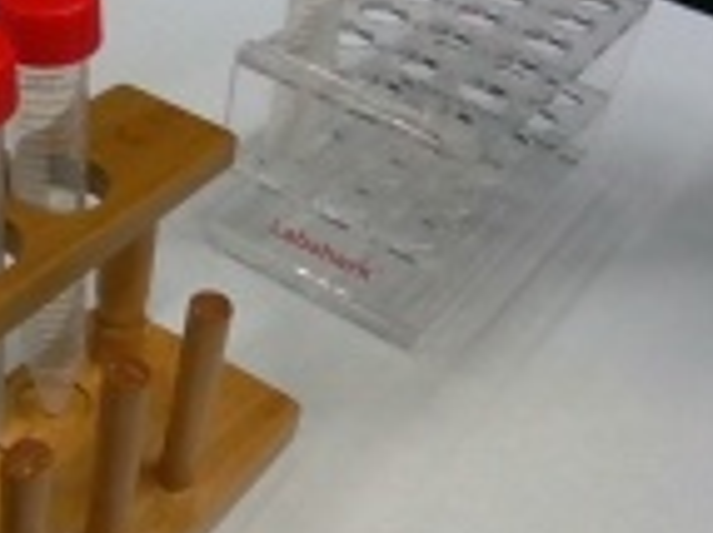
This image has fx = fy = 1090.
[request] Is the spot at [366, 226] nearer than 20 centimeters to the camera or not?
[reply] no
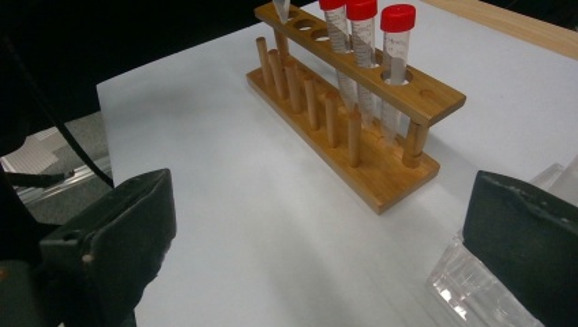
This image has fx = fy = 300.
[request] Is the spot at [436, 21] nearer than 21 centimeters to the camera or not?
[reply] no
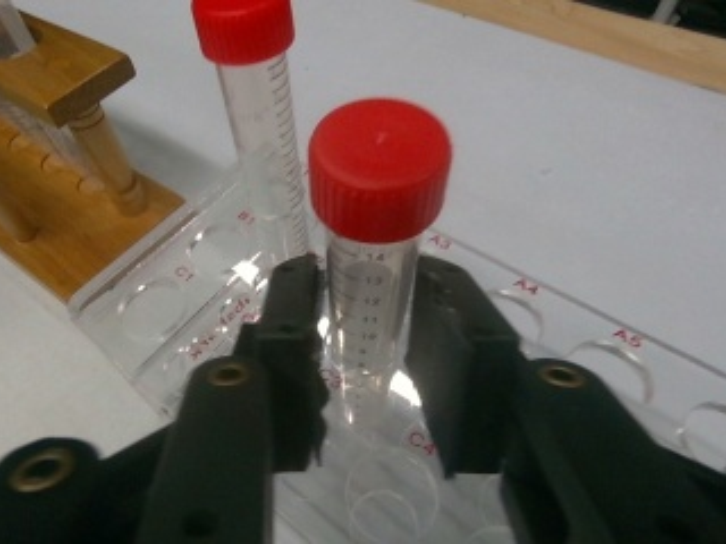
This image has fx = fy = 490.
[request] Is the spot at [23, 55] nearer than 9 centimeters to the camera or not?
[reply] no
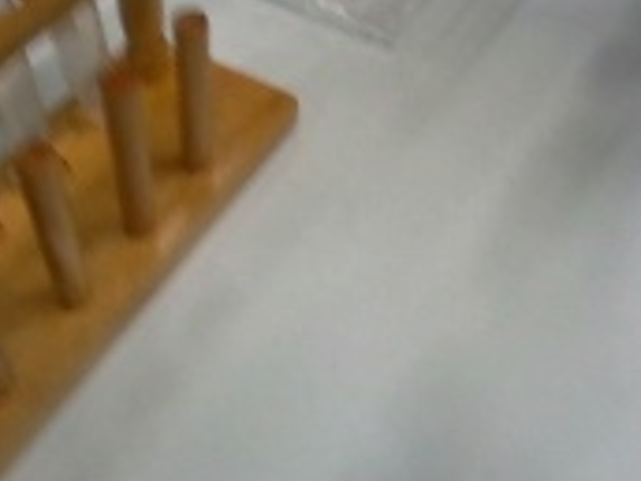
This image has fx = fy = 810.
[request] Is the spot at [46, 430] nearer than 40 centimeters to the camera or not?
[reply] yes
